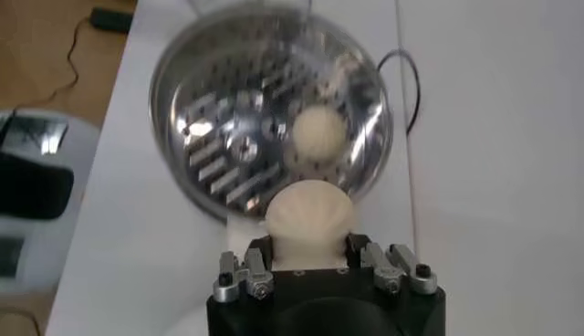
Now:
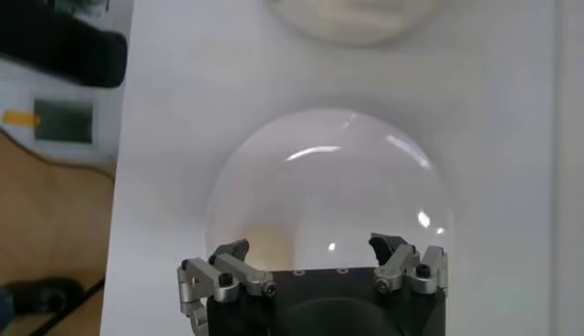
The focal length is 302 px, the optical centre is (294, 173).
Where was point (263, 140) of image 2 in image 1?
[181, 318]
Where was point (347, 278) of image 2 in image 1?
on the gripper
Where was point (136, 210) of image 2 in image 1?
out of view
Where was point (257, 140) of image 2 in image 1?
[176, 319]
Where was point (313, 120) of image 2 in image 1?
hidden
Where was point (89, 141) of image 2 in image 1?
[13, 275]
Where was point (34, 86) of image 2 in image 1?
out of view
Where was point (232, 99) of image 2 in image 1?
[157, 280]
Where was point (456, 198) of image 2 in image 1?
out of view
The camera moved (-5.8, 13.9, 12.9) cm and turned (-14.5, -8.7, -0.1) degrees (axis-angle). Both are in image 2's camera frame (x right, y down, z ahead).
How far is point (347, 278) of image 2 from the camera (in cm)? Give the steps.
Same point in image 1: it moves with the camera, so can't triangulate
Depth by eye: about 15.9 cm
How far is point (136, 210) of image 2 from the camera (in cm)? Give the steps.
Same point in image 1: out of view, so can't triangulate
Depth by eye: about 37.8 cm
